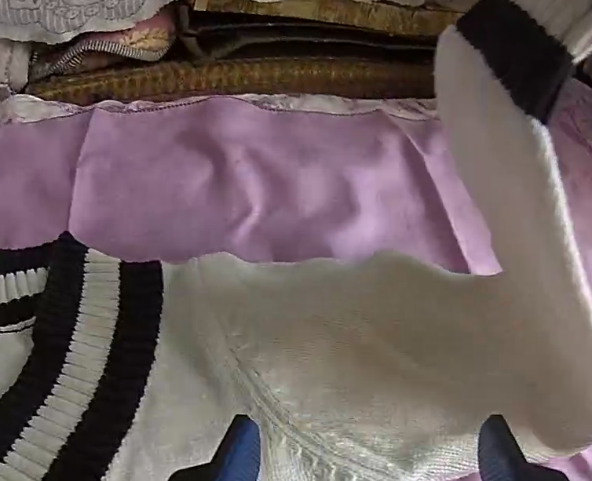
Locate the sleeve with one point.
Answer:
[539,263]

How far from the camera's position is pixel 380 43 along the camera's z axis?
58.2cm

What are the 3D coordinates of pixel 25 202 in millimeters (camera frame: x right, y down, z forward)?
(-187, -31, 296)

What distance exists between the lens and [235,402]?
7.58 inches

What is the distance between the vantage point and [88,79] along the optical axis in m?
0.474

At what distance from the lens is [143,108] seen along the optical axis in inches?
15.56

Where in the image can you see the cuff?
(539,20)

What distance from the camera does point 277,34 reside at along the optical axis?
0.530 metres

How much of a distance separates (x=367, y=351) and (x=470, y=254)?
0.424 feet

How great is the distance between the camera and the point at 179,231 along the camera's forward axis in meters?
0.296

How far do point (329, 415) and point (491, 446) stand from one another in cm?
10.3

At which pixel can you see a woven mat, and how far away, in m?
[249,74], 0.530 m

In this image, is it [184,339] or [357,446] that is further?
[184,339]

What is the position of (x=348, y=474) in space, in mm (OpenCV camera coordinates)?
(18, 87, 164)

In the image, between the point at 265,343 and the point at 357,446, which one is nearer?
the point at 357,446

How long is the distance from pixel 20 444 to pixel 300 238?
19.8 cm

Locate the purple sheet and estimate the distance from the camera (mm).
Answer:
(249,176), 324 mm

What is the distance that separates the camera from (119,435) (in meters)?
0.175

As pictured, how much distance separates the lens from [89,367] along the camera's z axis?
0.205m

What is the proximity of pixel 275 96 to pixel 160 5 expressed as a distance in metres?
0.165

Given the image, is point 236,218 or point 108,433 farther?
point 236,218
